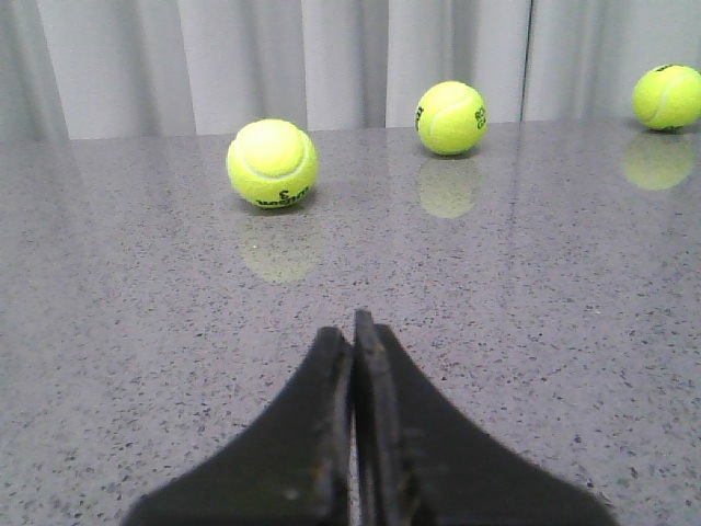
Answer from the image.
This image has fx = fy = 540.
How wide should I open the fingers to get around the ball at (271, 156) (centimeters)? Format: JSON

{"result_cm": 7.0}

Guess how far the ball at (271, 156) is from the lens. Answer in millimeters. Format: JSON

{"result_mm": 404}

